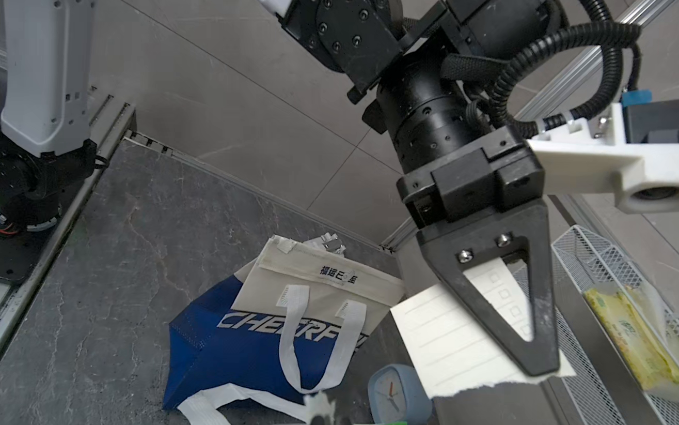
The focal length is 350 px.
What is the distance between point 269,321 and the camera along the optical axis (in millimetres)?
370

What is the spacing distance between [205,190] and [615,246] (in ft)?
2.363

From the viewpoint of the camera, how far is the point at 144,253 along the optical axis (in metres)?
0.529

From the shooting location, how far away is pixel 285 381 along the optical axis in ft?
1.379

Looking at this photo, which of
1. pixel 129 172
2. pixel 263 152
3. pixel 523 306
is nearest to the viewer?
pixel 523 306

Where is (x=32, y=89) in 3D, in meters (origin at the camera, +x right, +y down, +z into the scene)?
(-0.284, -0.105, 0.326)

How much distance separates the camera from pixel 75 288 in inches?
17.40

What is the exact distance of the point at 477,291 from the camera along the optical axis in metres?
0.173

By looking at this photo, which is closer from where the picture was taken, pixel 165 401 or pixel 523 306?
pixel 523 306

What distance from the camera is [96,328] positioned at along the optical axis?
0.427 m

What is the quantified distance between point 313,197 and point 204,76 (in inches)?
14.29

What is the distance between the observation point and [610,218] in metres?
0.598

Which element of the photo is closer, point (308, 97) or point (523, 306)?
point (523, 306)

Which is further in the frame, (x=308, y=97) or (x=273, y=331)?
(x=308, y=97)

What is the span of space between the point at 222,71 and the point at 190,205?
25.1 centimetres

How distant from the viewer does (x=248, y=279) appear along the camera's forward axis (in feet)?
1.067

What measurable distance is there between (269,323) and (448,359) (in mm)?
242

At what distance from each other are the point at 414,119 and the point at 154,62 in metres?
0.634

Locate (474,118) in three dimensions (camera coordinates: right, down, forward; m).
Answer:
(0.076, -0.049, 0.199)

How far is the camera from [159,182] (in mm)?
633

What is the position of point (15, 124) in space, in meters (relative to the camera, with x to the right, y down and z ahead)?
(-0.323, -0.081, 0.348)

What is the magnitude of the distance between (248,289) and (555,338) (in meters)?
0.257

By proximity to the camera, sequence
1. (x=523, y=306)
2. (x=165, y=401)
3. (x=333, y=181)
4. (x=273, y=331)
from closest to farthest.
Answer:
(x=523, y=306), (x=273, y=331), (x=165, y=401), (x=333, y=181)
